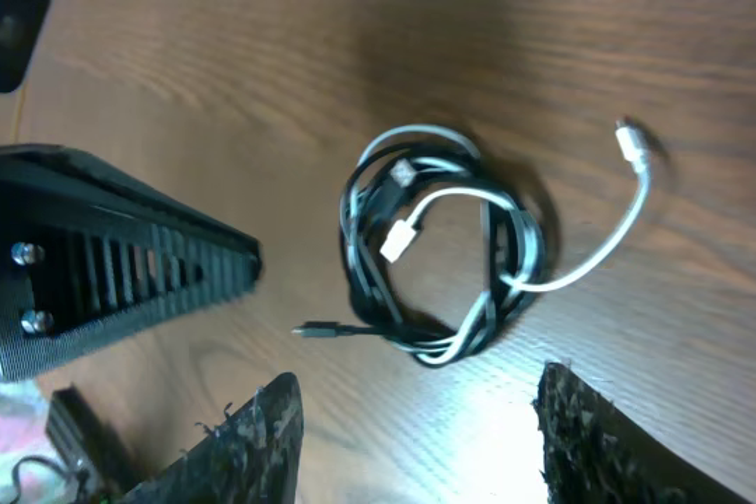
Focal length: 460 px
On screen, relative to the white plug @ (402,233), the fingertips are lower.
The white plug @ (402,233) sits 19 cm from the gripper's fingertips.
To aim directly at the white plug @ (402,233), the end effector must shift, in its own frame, down.
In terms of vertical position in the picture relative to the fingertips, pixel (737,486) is further down.
